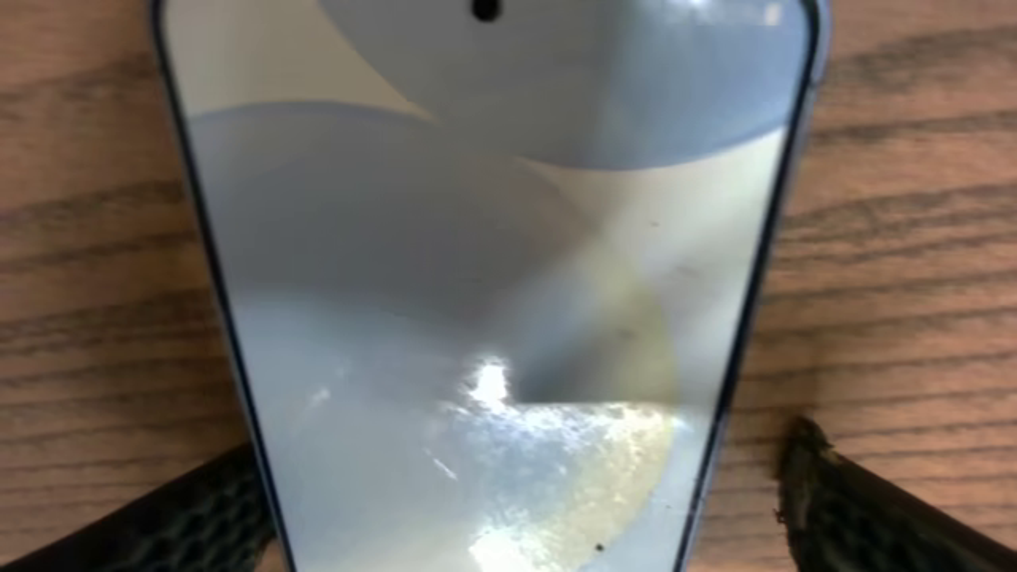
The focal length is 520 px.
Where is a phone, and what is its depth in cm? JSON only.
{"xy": [488, 169], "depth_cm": 6.1}
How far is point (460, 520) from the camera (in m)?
0.089
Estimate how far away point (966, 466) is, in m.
0.096
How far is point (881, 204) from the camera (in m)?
0.073
